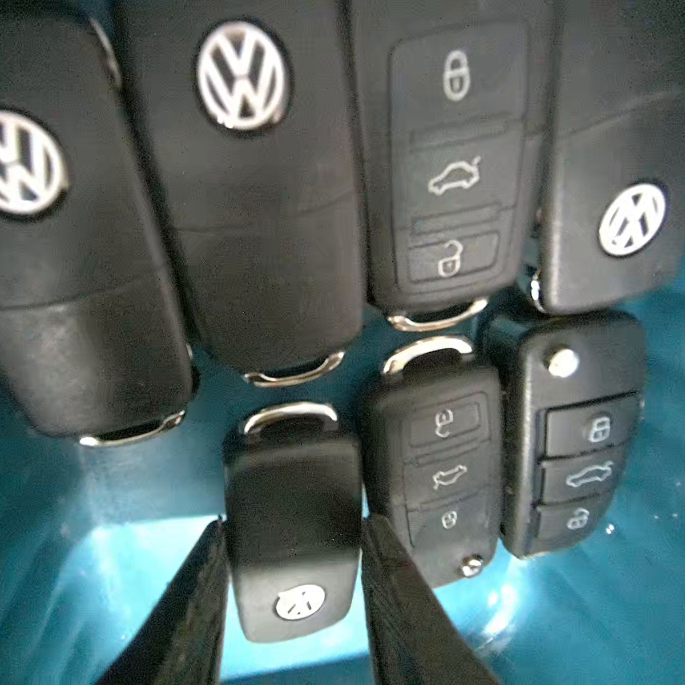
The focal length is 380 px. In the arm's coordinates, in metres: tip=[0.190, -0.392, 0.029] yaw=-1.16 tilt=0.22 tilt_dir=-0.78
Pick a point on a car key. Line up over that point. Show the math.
Car key: at (291, 551)
Going straight down, the gripper lands at: (296, 545)
Error right in the picture ≈ -0.002 m
Error up in the picture ≈ 0.005 m
Picture right, in the arm's axes = (cos(yaw), sin(yaw)) = (cos(-1.16), sin(-1.16)) = (0.399, -0.917)
Picture up, in the arm's axes = (-sin(yaw), cos(yaw)) = (0.917, 0.399)
Move = error right × picture right + error up × picture up = -0.002 × (0.399, -0.917) + 0.005 × (0.917, 0.399) = (0.004, 0.004) m
Target = tip + move = (0.190, -0.392) + (0.004, 0.004) = (0.194, -0.388) m
Distance to move = √(0.004² + 0.004²) = 0.006 m
Already lined up (within 0.02 m)? 0.006 < 0.02, so yes
